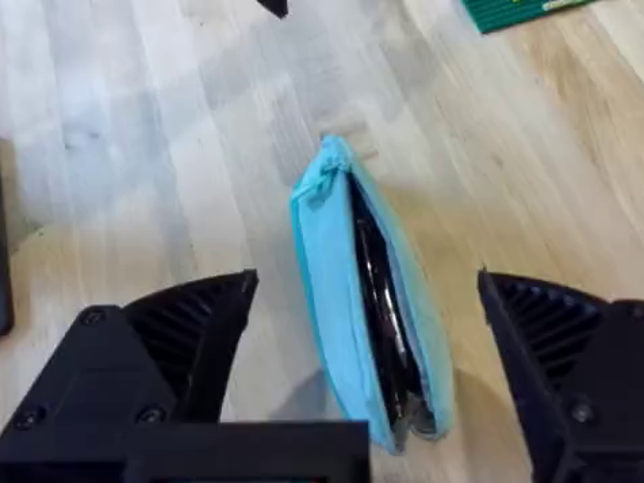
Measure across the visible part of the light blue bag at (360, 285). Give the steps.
Actual size ≈ 21.2 cm
Edge pixels: (315, 157), (412, 429)
Apparent size = √((412 − 315)² + (429 − 157)²) = 289 px
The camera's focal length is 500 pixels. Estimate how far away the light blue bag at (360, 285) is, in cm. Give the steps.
Depth = focal length × actual size ÷ apparent size = 500 × 21.2 ÷ 289 = 36.7 cm
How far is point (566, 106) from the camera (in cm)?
47.9
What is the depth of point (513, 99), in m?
0.482
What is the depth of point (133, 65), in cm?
50.1
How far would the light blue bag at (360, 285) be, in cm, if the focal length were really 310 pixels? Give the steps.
Depth = focal length × actual size ÷ apparent size = 310 × 21.2 ÷ 289 = 22.7 cm
